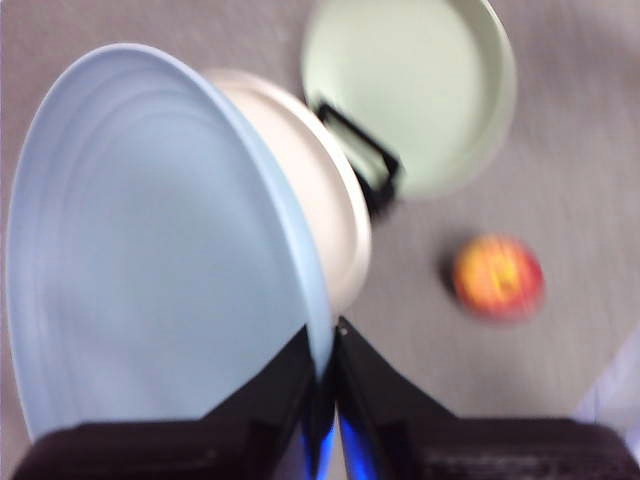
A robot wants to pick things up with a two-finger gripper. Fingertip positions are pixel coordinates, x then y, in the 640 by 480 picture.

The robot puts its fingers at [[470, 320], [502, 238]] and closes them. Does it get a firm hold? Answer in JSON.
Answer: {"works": true}

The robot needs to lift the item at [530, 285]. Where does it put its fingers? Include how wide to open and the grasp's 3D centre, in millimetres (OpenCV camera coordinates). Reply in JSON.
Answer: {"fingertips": [[496, 326], [500, 238]], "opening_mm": 85, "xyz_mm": [161, 38, 428]}

